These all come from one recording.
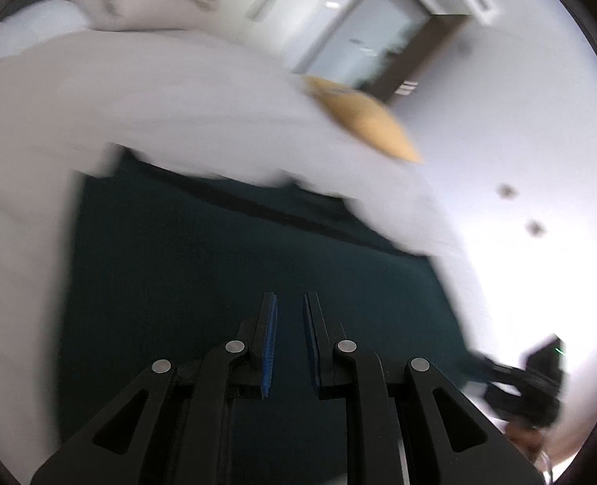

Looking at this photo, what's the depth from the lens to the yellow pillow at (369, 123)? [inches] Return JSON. {"result_in": 27.3}
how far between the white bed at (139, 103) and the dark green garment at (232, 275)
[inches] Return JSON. {"result_in": 11.0}
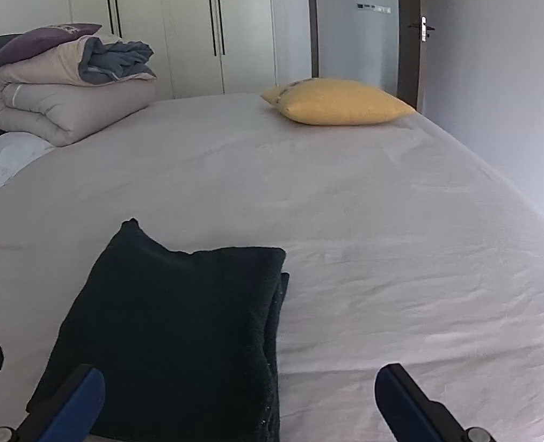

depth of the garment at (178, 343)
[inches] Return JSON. {"result_in": 11.7}
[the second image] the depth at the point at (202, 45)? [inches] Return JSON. {"result_in": 90.3}
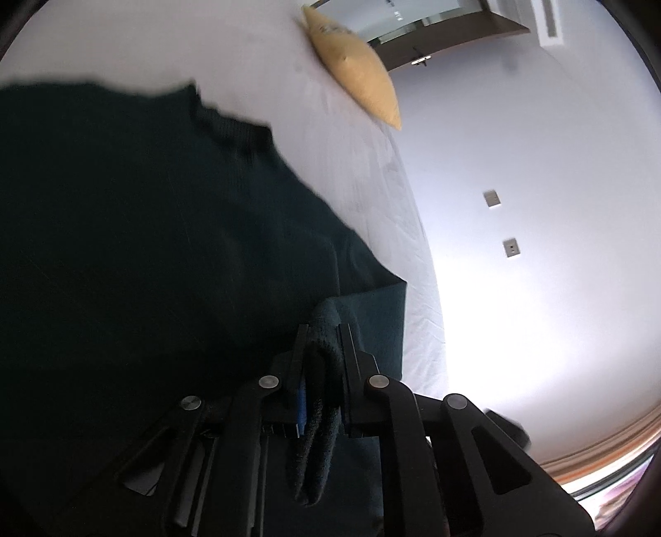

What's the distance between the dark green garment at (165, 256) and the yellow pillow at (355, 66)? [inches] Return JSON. {"result_in": 28.0}
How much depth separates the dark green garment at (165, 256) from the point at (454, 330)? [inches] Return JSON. {"result_in": 54.0}
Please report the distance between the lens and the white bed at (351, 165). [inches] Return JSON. {"result_in": 20.2}
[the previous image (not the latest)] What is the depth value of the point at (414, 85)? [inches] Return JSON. {"result_in": 106.1}
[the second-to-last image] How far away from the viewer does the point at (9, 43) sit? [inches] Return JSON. {"result_in": 38.3}
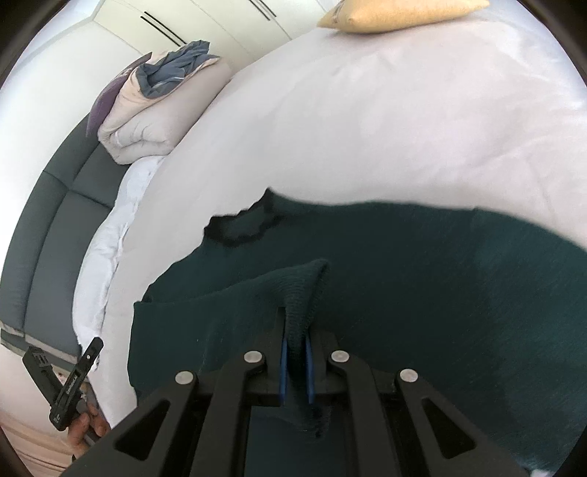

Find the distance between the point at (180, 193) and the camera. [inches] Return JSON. {"result_in": 19.3}
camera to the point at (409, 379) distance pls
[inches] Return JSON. {"result_in": 2.4}
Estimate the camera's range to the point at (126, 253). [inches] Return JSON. {"result_in": 24.4}
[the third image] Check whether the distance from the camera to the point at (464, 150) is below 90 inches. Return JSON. {"result": true}
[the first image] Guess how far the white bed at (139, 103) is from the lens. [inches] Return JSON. {"result_in": 9.2}
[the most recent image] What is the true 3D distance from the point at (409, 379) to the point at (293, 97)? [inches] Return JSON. {"result_in": 18.5}
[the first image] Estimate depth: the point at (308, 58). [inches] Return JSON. {"result_in": 95.8}
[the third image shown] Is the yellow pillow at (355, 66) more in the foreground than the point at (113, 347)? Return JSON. {"result": false}
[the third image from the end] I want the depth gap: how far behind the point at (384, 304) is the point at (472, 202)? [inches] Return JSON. {"result_in": 8.3}
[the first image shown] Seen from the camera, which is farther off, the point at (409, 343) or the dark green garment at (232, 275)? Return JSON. {"result": "point at (409, 343)"}
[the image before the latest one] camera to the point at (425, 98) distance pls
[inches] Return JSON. {"result_in": 70.6}
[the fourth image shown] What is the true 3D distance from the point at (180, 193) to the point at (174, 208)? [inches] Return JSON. {"result_in": 1.7}
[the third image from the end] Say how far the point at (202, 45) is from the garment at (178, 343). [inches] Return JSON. {"result_in": 99.7}
